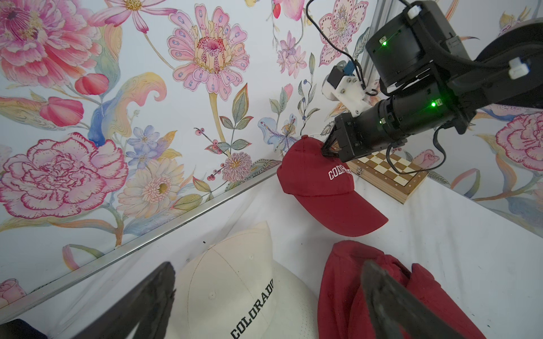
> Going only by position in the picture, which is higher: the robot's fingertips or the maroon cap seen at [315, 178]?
the maroon cap seen at [315, 178]
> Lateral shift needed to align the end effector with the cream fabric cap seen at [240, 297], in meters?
0.036 meters to the left
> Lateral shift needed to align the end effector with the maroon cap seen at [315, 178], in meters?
0.087 meters to the right
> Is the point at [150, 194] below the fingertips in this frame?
no
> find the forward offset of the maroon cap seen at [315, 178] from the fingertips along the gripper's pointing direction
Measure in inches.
~9.7 inches
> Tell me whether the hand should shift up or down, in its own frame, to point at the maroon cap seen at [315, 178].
down
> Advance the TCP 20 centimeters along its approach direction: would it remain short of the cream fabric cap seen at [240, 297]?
no
